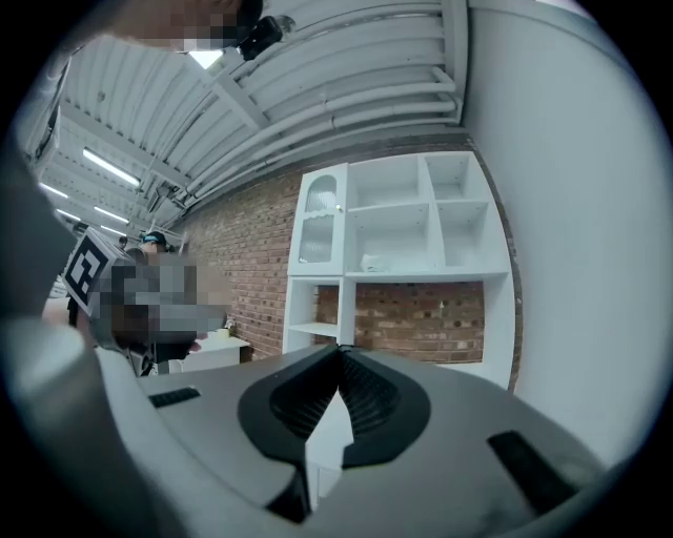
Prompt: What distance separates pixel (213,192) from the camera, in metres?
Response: 2.09 metres

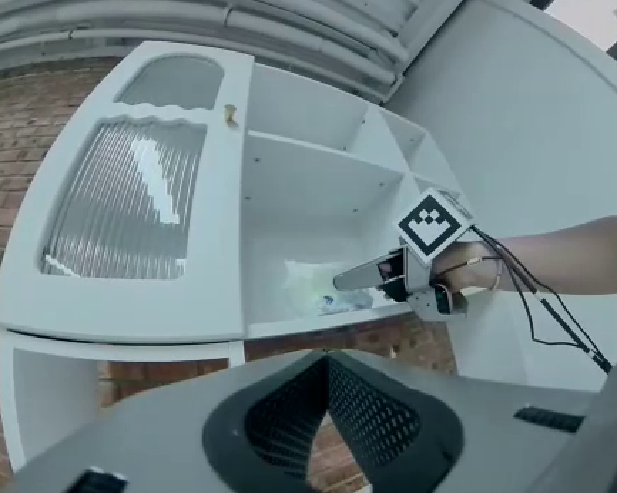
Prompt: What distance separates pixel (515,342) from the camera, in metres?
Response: 0.44 metres

